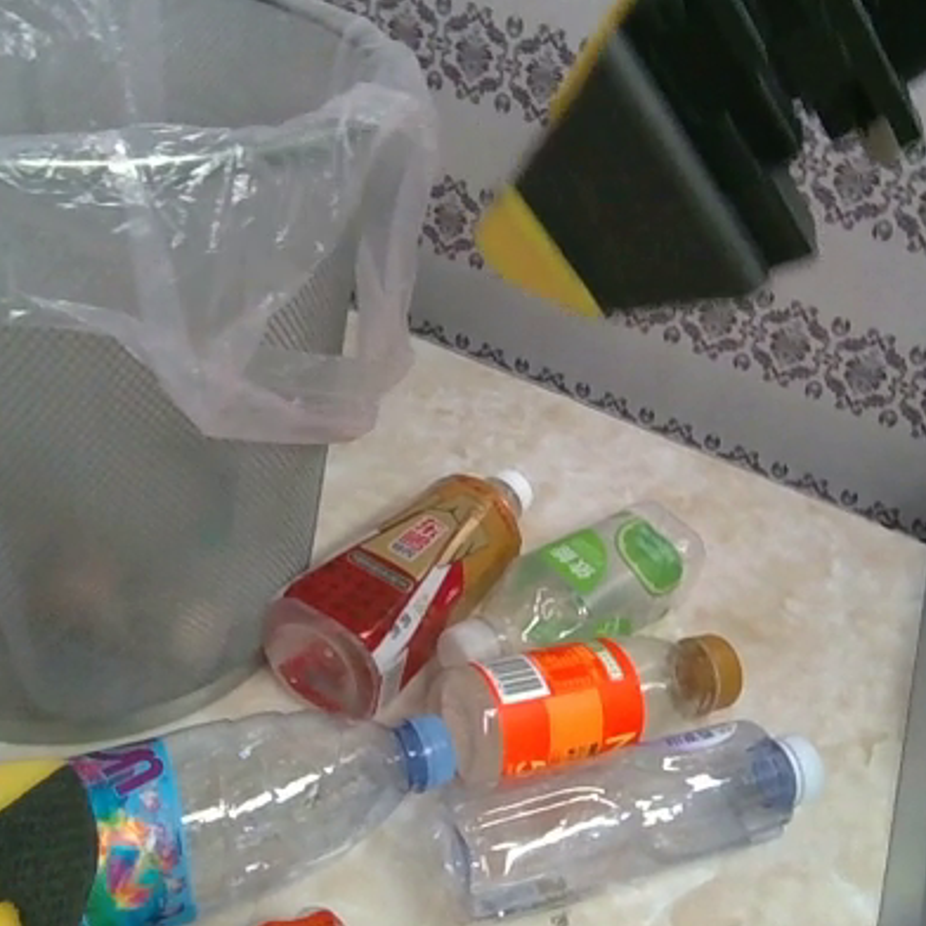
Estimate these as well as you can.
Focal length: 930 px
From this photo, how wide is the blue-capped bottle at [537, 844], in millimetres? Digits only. 52
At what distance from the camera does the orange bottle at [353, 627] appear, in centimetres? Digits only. 41.5
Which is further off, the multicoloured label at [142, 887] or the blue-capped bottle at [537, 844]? blue-capped bottle
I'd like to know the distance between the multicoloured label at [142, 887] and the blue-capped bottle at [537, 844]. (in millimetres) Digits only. 148
